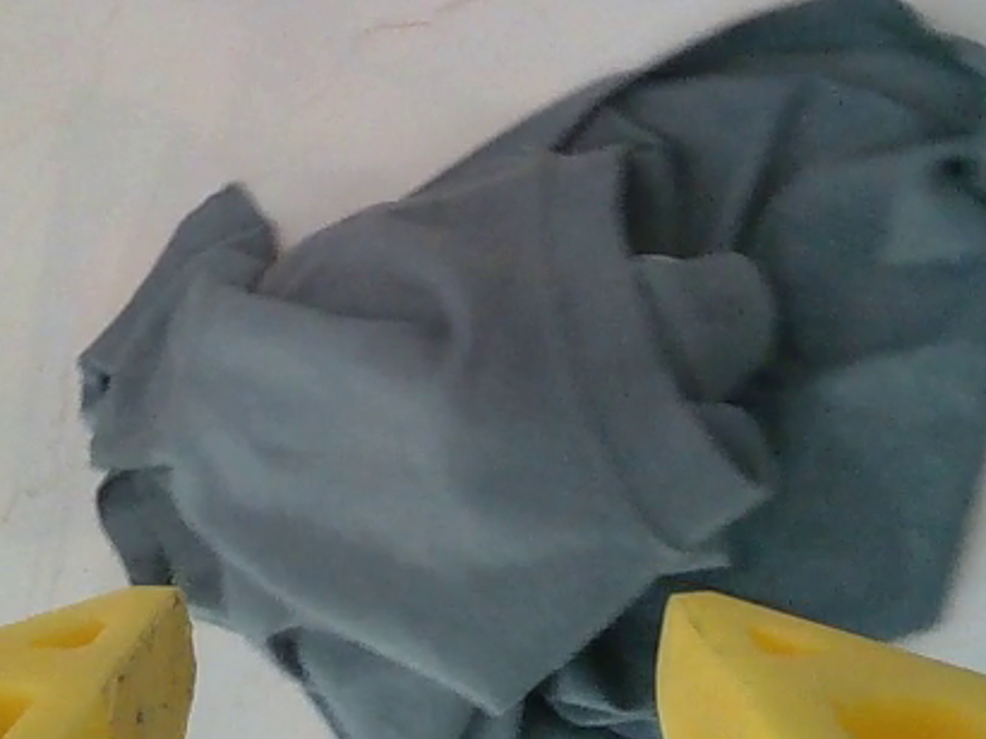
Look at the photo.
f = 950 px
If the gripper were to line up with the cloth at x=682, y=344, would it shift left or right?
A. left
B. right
B
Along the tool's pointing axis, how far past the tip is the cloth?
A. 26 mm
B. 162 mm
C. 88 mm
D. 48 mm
B
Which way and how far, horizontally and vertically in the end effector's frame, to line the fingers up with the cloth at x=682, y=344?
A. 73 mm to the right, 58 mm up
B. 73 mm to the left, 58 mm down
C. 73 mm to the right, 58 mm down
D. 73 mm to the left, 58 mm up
C
